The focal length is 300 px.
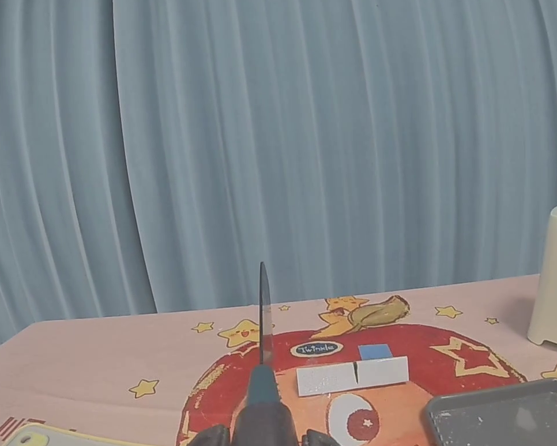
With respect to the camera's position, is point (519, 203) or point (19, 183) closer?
point (519, 203)

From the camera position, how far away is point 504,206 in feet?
3.12

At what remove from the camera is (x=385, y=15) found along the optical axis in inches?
35.50

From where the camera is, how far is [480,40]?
86.6 cm

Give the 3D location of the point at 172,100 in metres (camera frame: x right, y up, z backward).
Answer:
(-0.344, 0.414, -0.949)

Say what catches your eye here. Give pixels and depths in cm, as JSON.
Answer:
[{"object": "knife", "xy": [264, 435], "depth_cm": 6.9}, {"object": "dark grey tray-like plate", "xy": [520, 435], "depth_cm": 16.6}]

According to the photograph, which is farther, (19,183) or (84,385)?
(19,183)

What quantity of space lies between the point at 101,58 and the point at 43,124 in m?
0.34

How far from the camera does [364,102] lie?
93.1cm

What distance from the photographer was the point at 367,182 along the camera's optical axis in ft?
3.18

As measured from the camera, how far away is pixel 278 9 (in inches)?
35.67

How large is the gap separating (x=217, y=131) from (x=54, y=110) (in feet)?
2.07

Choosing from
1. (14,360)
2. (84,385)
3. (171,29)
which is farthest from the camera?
(171,29)

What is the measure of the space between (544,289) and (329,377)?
10.88 inches

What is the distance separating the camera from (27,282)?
1.07 meters

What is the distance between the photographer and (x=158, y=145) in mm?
984

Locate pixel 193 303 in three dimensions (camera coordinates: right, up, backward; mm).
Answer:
(-312, -288, -1047)

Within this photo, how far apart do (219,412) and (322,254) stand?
0.79m
